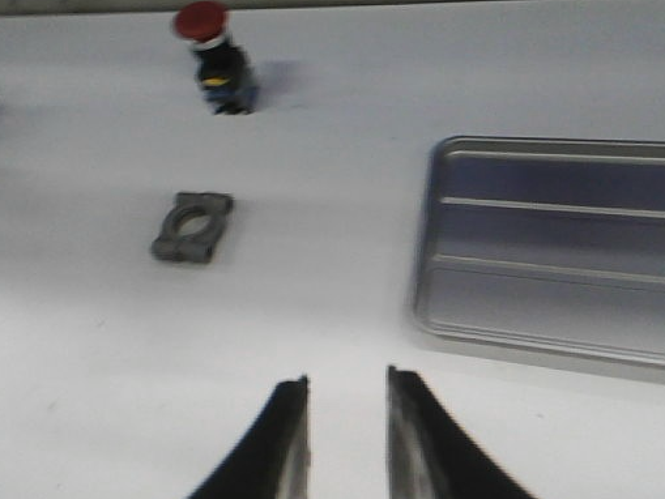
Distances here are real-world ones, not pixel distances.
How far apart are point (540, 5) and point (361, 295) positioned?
280 millimetres

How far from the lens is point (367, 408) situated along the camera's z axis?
33.5 cm

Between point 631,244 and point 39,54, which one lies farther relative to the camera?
point 39,54

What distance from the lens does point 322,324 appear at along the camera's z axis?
0.369 m

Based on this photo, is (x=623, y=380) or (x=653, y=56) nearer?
(x=623, y=380)

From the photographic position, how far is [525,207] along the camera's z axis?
0.386 metres

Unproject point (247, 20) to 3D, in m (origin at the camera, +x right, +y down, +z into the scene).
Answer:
(-0.073, -0.196, 0.552)

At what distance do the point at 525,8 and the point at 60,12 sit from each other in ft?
1.392

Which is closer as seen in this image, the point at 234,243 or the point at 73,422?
the point at 73,422

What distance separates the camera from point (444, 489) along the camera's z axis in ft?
0.252

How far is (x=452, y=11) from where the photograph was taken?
0.507 meters

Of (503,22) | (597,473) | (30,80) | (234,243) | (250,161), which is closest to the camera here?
(597,473)

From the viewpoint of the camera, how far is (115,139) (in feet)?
1.624

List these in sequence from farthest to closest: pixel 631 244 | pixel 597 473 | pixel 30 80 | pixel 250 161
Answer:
pixel 30 80 → pixel 250 161 → pixel 631 244 → pixel 597 473

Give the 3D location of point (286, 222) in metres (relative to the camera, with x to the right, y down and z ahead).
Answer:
(-0.030, -0.017, 0.416)

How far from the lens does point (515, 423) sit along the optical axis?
1.040ft

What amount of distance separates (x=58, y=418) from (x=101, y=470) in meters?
0.045

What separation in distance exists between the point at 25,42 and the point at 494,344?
1.670 feet

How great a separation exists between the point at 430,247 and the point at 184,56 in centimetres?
28.9

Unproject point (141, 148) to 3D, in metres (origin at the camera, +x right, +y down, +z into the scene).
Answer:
(-0.143, -0.076, 0.484)

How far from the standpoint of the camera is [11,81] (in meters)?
0.565

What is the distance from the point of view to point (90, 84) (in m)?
0.541

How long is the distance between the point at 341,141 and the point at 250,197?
0.248 feet
